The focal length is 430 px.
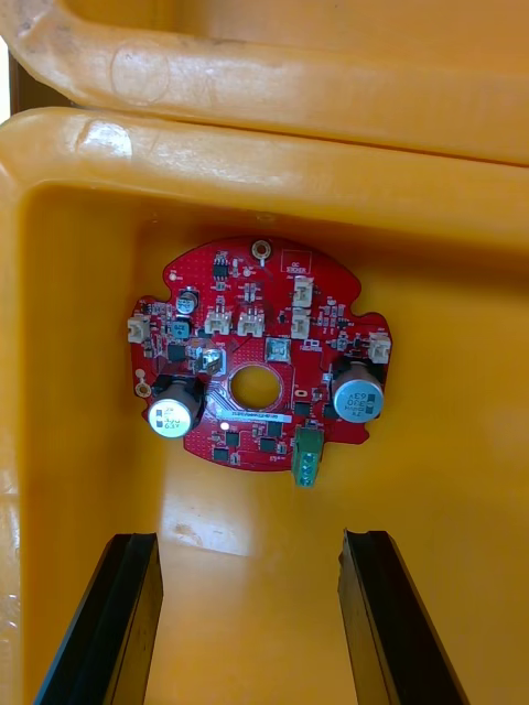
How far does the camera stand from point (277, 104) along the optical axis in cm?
8.4

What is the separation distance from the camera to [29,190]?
0.310 feet

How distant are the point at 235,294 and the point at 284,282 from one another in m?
0.017

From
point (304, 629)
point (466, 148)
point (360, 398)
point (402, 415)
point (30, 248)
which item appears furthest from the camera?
point (304, 629)

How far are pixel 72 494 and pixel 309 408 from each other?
0.279 ft

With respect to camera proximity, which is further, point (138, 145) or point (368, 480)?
point (368, 480)

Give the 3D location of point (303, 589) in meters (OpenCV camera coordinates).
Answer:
(0.021, 0.106, 0.184)

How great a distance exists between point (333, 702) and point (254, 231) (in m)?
0.212

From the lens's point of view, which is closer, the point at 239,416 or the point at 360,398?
the point at 360,398

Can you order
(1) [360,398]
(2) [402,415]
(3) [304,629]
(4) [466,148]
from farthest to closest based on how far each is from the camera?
(3) [304,629] > (2) [402,415] > (1) [360,398] > (4) [466,148]

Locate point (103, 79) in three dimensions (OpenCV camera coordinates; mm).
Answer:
(-30, -52, 86)

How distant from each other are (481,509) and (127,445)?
14.0 cm

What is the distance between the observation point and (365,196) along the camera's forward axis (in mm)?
86

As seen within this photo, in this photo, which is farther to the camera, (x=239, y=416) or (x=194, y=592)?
(x=194, y=592)

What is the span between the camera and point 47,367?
11.8 cm

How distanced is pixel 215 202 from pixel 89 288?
5.8 cm

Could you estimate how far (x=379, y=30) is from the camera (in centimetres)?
13.3

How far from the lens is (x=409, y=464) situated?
0.165m

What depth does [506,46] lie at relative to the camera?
0.131 metres

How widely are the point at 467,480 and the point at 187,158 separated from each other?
0.499 feet

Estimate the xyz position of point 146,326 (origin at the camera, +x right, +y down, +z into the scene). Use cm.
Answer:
(-3.7, -0.5, 14.9)

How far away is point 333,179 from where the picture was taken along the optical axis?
0.086 meters

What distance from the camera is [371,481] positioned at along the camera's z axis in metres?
0.169
